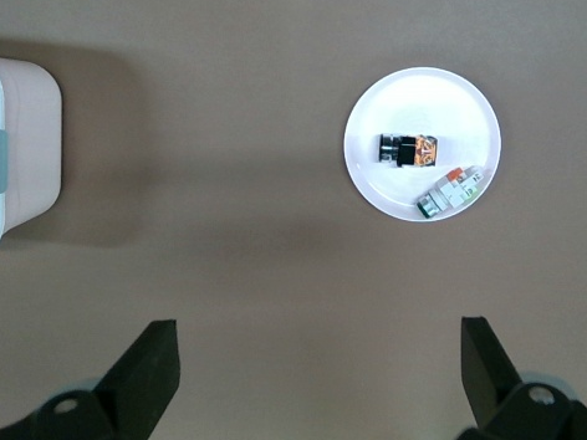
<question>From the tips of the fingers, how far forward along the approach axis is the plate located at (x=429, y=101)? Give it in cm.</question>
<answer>That'd be 42.4 cm.</answer>
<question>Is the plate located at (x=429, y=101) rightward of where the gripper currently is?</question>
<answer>yes</answer>
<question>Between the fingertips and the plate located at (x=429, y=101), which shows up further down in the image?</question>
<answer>The fingertips are further down in the image.</answer>
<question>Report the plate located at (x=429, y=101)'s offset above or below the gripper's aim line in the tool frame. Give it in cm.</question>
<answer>The gripper should go 7.2 cm up.</answer>
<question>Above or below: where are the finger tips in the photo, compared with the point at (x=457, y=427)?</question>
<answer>The finger tips appear above the point at (x=457, y=427) in the photo.</answer>
